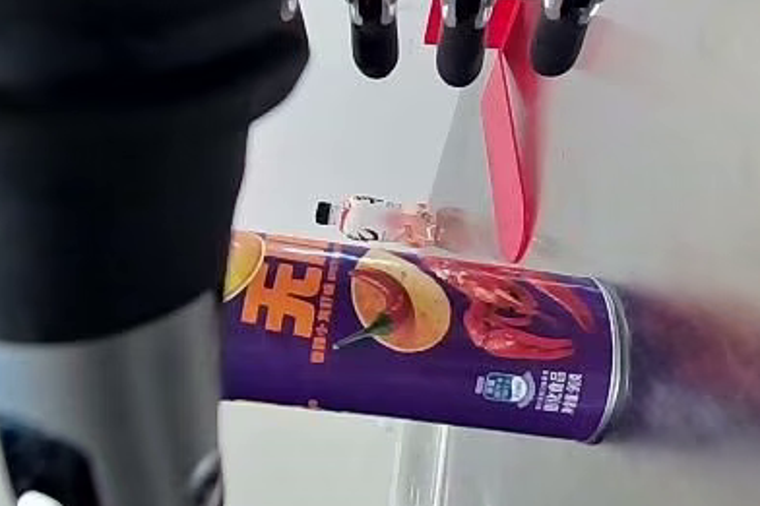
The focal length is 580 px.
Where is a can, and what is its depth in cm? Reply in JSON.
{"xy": [332, 326], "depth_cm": 21.6}
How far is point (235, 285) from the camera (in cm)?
21.9
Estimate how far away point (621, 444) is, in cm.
21.9
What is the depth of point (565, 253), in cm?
30.3
